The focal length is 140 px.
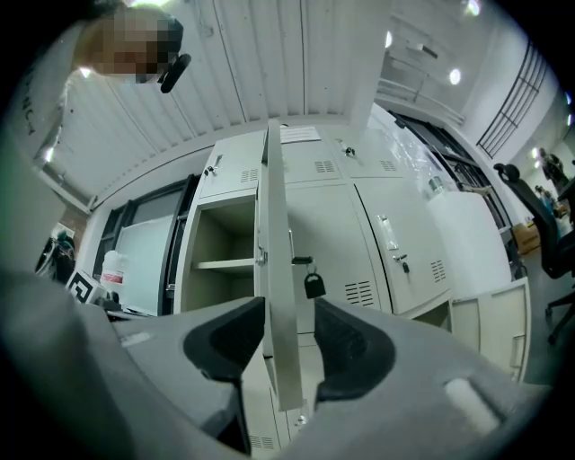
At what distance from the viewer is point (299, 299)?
0.308 m

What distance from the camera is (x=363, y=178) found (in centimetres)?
45.4

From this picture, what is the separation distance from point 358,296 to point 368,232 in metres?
0.185

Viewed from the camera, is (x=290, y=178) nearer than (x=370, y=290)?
No

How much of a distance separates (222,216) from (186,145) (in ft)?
5.981

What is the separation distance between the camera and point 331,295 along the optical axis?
30.5 centimetres

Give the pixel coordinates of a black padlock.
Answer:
(314, 285)

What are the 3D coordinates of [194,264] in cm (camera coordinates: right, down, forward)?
(-33.0, 12.3, 41.4)

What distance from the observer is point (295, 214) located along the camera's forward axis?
40.9 cm

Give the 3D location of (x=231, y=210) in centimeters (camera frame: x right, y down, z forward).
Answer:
(-23.8, -7.9, 53.8)

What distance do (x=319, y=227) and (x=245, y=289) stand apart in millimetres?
581

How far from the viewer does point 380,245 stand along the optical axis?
342mm

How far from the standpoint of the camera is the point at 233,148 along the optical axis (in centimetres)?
60.6

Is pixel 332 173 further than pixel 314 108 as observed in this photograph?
No

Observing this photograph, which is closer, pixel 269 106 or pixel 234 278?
pixel 234 278

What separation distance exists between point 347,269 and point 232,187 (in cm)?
47.8

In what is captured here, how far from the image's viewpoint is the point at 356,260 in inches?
13.18

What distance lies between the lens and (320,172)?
47.9cm
